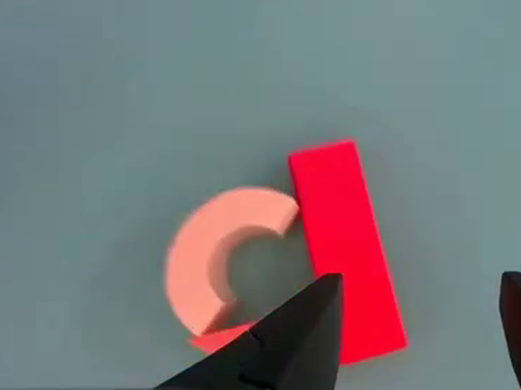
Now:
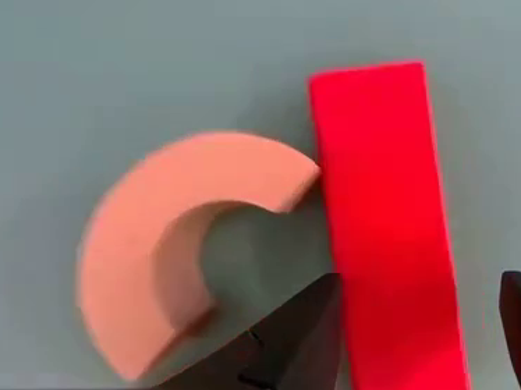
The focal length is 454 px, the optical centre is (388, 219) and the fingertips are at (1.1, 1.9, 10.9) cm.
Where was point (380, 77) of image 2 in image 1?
[331, 151]
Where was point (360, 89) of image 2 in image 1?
[317, 158]
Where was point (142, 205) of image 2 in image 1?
[203, 234]
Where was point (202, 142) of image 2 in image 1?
[233, 193]
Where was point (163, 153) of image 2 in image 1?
[213, 201]
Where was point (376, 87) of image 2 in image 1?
[326, 156]
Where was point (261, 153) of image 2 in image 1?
[265, 198]
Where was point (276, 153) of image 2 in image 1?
[274, 198]
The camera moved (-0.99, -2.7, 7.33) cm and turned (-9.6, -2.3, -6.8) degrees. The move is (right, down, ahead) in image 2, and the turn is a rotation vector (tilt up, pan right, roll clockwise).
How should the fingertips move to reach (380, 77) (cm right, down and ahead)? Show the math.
In image 1: (331, 151)
Lens distortion: small, but the parallax is too slight for a reliable depth
Depth by eye ≈ 10.2 cm
Right of the camera = (x - centre x) · depth / focal length = (380 - 388) · 10.2 / 454 = -0.2 cm
Down from the camera = (y - centre y) · depth / focal length = (77 - 219) · 10.2 / 454 = -3.2 cm
Offset = (right, down, depth) - fingertips = (-0.2, -3.2, 10.2) - (1.1, 1.9, 10.9) = (-1.3, -5.1, -0.7) cm
If I closed now, would that point be between the fingertips? no
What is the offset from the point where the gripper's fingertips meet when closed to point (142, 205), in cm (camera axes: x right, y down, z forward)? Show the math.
In image 1: (203, 234)
Lens distortion: small
Corrected for the turn = (203, 234) rotated by (9.6, 2.3, 6.8) degrees = (226, 137)
Parallax in x = 226 - 142 = 84 px
Pixels from centre = 226 - 388 = -162 px
Depth = (focal length · move right - pixels from centre · move ahead) / parallax = (454 · (-0.99) - (-162) · 7.33) / 84 = (-449.46 - (-1187.46)) / 84 = 738 / 84 = 8.8 cm
Right of the camera = (x - centre x) · depth / focal length = (142 - 388) · 8.8 / 454 = -4.8 cm
Down from the camera = (y - centre y) · depth / focal length = (205 - 219) · 8.8 / 454 = -0.3 cm
Offset = (right, down, depth) - fingertips = (-4.8, -0.3, 8.8) - (1.1, 1.9, 10.9) = (-5.9, -2.2, -2.1) cm
If I closed now, would that point be between the fingertips? no
